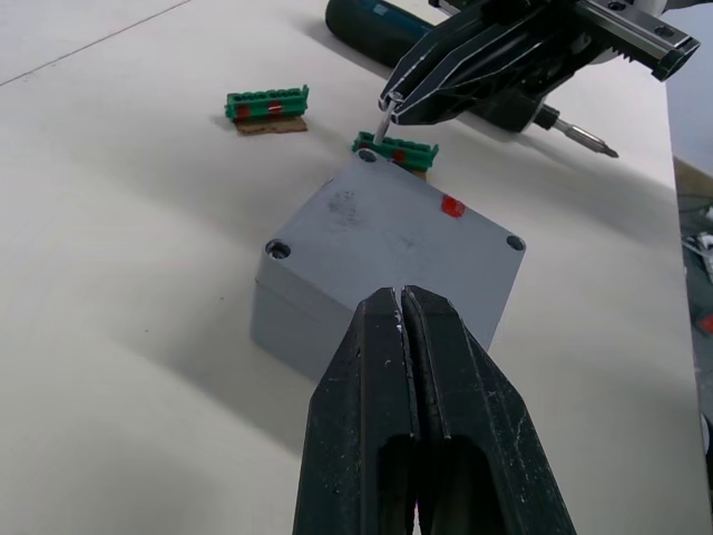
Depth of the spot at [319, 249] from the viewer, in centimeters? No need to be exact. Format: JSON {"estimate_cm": 14}
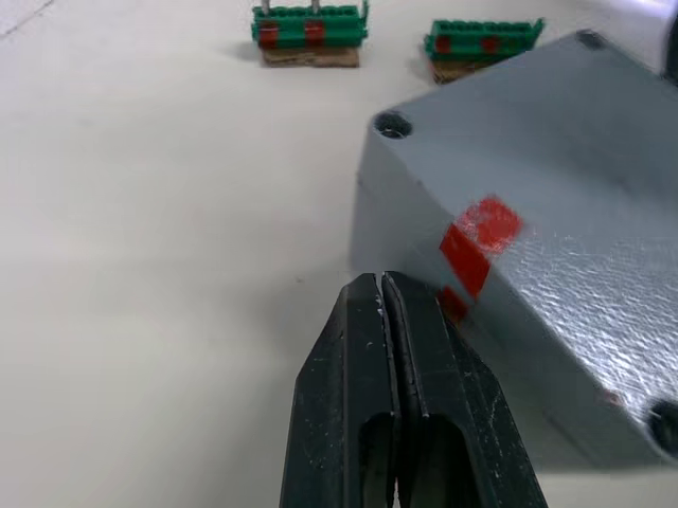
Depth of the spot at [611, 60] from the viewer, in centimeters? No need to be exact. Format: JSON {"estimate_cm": 10}
